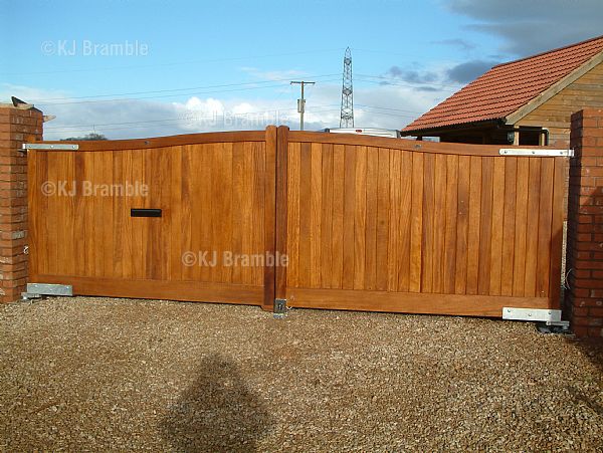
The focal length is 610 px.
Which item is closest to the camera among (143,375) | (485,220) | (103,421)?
(103,421)

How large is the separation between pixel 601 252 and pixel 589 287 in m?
0.38

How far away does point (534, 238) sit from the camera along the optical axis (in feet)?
21.6

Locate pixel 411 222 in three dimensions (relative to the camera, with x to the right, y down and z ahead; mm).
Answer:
(1217, -44, 6746)

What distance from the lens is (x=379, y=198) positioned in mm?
6773

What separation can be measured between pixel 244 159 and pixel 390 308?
2.35 meters

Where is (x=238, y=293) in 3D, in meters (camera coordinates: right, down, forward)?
(-0.72, 0.77, 7.01)

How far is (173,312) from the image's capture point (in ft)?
22.6

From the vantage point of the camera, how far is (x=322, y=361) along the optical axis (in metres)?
5.43

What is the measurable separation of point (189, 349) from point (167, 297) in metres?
1.61

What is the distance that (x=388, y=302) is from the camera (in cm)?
677

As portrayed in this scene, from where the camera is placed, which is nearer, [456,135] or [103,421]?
[103,421]

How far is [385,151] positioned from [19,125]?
14.7 feet

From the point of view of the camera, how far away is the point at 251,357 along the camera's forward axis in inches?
218

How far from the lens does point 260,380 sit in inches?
197

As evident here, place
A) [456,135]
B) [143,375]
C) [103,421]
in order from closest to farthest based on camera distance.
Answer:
[103,421] < [143,375] < [456,135]

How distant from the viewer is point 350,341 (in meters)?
5.95

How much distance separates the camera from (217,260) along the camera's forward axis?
7.06 metres

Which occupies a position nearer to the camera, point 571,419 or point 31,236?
point 571,419

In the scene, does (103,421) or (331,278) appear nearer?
(103,421)

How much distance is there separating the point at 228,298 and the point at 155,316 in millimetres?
850

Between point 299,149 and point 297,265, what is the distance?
1.31 metres

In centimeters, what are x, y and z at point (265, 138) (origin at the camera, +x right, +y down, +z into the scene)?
(-40, -99, 684)
